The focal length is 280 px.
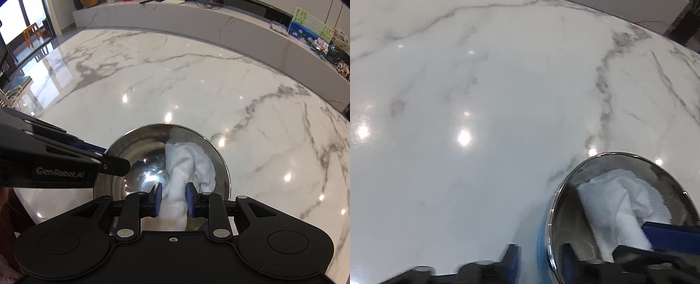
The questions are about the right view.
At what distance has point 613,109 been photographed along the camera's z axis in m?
0.320

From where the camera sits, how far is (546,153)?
255mm

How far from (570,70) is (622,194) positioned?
193mm

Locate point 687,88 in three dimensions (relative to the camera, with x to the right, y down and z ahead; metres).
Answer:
(0.271, -0.100, 0.422)

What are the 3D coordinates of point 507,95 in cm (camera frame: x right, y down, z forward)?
(-1.7, -4.6, 28.0)

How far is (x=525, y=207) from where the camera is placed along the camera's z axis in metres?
0.220

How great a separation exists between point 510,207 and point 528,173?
0.114ft

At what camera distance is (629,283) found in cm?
8.5

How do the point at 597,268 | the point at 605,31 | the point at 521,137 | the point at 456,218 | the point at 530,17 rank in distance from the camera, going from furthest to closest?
the point at 605,31
the point at 530,17
the point at 521,137
the point at 456,218
the point at 597,268

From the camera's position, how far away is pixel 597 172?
0.187m

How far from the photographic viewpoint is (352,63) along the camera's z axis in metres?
0.249

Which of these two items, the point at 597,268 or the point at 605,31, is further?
the point at 605,31

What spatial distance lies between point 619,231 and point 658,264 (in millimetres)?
39

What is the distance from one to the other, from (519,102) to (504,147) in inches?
2.25

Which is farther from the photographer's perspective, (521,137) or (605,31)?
(605,31)

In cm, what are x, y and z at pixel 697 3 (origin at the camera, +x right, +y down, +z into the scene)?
(102.6, -90.8, 136.7)

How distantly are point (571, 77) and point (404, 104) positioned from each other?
0.618 feet

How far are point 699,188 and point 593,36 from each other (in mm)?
263

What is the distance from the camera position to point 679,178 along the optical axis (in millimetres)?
296

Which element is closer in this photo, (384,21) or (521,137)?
(521,137)

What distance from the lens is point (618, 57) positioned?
0.391 meters

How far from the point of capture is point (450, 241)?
188mm

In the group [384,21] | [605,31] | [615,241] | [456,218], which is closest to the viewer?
[615,241]
